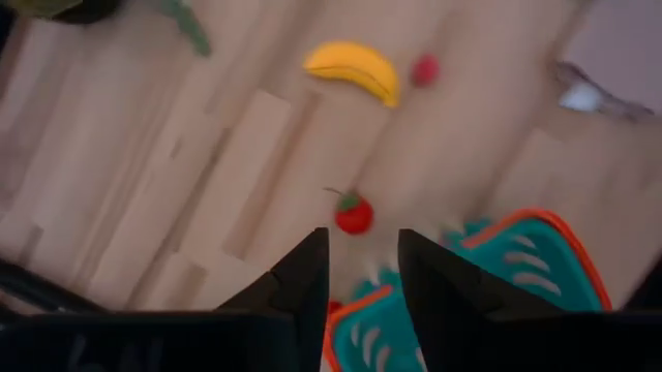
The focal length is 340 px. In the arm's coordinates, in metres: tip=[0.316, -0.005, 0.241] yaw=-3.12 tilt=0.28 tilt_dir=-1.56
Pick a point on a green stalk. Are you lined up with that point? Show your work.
Green stalk: pixel (349, 202)
Where the gripper would land: (343, 191)
Offset right in the image ≈ 0.006 m
Offset up in the image ≈ -0.009 m
Image right, in the arm's axes = (cos(yaw), sin(yaw)) = (cos(-3.12), sin(-3.12)) = (-1.000, -0.022)
Image up, in the arm's axes = (-sin(yaw), cos(yaw)) = (0.022, -1.000)
Move = offset right × image right + offset up × image up = 0.006 × (-1.000, -0.022) + (-0.009) × (0.022, -1.000) = (-0.006, 0.009) m
New position = tip + move = (0.316, -0.005) + (-0.006, 0.009) = (0.310, 0.004) m
Distance to move = √((-0.006)² + 0.009²) = 0.011 m
Lined up (within 0.02 m)? 0.011 < 0.02, so yes
